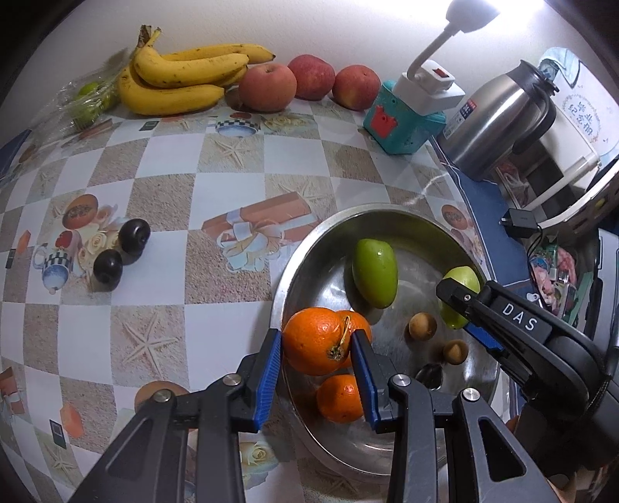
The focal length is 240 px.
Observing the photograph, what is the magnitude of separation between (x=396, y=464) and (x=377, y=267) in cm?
13.9

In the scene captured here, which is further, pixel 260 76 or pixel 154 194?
pixel 260 76

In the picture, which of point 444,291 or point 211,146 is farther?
point 211,146

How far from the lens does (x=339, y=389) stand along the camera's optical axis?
134 mm

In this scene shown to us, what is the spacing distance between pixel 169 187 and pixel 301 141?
14.9 centimetres

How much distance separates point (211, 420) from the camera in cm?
5.5

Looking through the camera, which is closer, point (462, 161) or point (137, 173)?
point (137, 173)

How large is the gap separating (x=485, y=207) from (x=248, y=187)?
379mm

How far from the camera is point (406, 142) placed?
255mm

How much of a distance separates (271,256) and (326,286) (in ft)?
0.160

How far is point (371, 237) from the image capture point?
0.661 feet

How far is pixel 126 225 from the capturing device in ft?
0.439

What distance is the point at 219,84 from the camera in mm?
212

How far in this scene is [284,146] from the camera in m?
0.228

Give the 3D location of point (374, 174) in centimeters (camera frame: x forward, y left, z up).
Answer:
(25.1, -7.0, 11.3)

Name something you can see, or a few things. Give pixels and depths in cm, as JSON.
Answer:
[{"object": "steel bowl", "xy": [298, 271], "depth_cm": 15.1}, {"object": "worktop", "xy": [174, 193], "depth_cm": 17.6}, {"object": "orange", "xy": [315, 341], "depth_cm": 10.5}]

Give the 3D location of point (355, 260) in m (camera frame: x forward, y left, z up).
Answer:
(0.180, -0.032, 0.009)

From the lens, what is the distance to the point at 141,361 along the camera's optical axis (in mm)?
128
